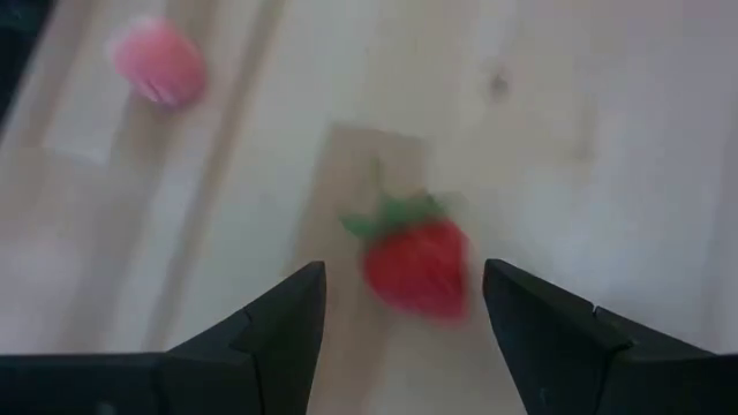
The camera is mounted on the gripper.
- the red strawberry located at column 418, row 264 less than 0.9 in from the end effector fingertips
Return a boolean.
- True
